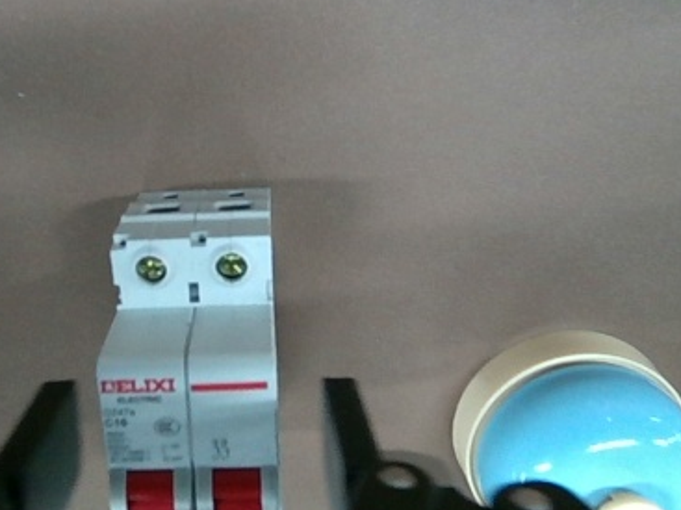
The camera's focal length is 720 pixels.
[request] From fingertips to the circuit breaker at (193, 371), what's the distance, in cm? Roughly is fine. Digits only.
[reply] 3
